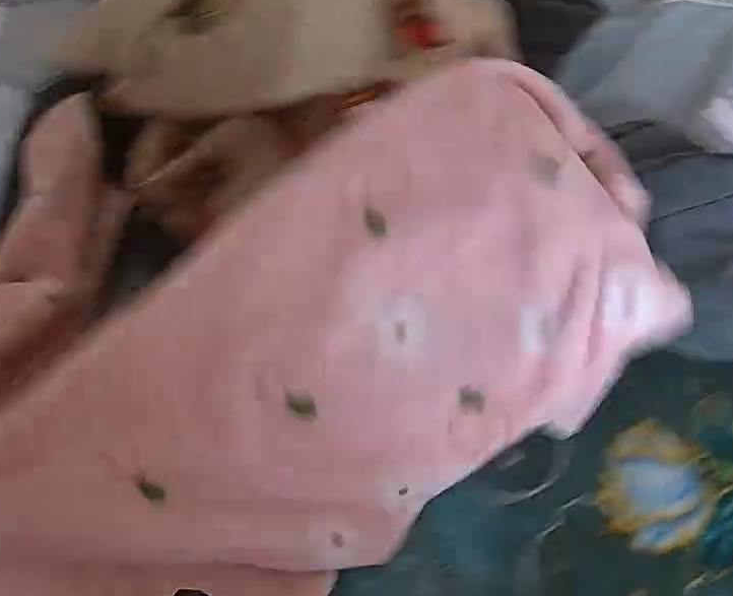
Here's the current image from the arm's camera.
| pixel (199, 70) depth | 37.9 centimetres. |
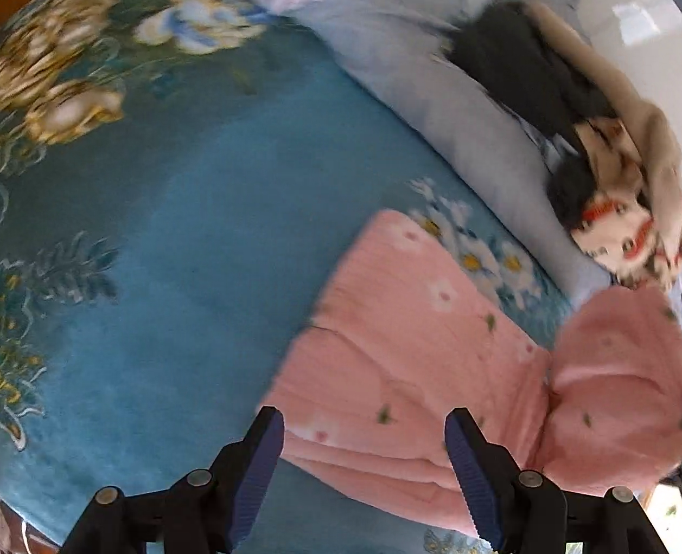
| pixel (545, 492) depth | 5.7 centimetres. |
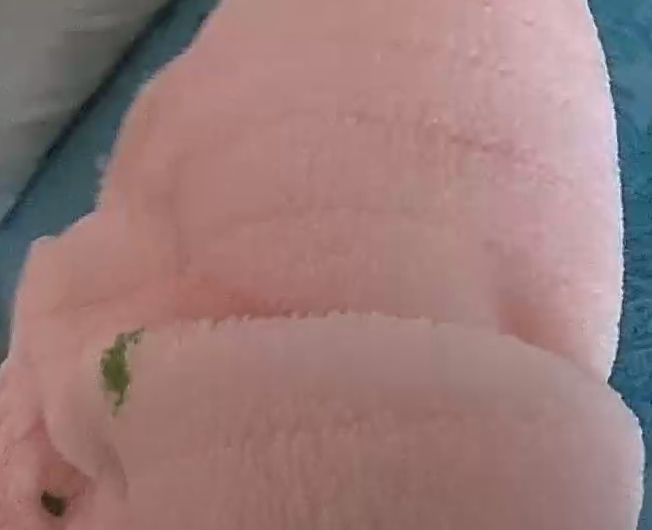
| pixel (584, 241) depth | 10.2 centimetres. |
